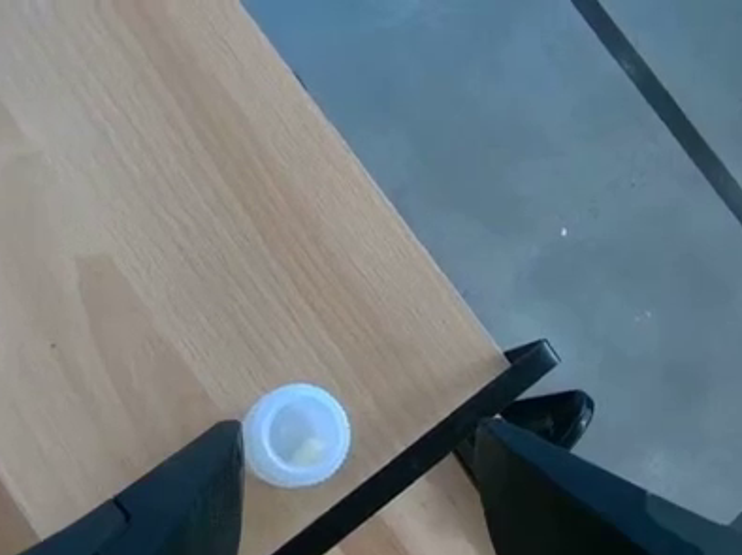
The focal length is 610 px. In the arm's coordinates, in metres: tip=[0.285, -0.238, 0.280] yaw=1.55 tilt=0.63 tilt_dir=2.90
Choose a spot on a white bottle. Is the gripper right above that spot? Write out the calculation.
White bottle: pixel (298, 435)
Where the gripper would land: (306, 463)
Gap right in the picture: about -0.003 m
Gap up in the picture: about 0.008 m
Picture right, in the arm's axes = (cos(yaw), sin(yaw)) = (cos(1.55), sin(1.55)) = (0.021, 1.000)
Picture up, in the arm's axes = (-sin(yaw), cos(yaw)) = (-1.000, 0.021)
Move = gap right * picture right + gap up * picture up = -0.003 * (0.021, 1.000) + 0.008 * (-1.000, 0.021) = (-0.008, -0.003) m
Goal = tip + move = (0.285, -0.238) + (-0.008, -0.003) = (0.277, -0.241) m
Length of the move = sqrt((-0.008)^2 + (-0.003)^2) = 0.009 m
Lined up (within 0.02 m)? 0.009 < 0.02, so yes
